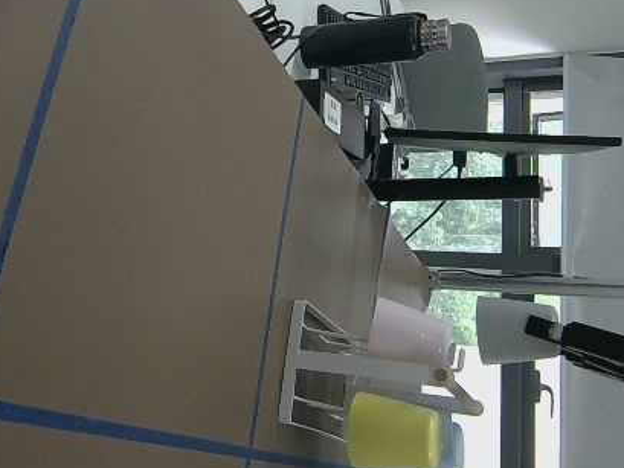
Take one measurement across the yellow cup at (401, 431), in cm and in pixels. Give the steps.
Actual size ≈ 9.1 cm
Edge pixels: (348, 430), (441, 433)
Size in the image = √((441 - 348)² + (433 - 430)²) = 93 px
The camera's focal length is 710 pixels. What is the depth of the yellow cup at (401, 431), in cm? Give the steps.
Depth = focal length × actual size / size in the image = 710 × 9.1 / 93 = 69.5 cm
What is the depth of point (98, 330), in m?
0.481
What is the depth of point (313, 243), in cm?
86.9
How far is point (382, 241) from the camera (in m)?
1.162
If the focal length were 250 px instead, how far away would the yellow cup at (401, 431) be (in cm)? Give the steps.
Depth = focal length × actual size / size in the image = 250 × 9.1 / 93 = 24.5 cm
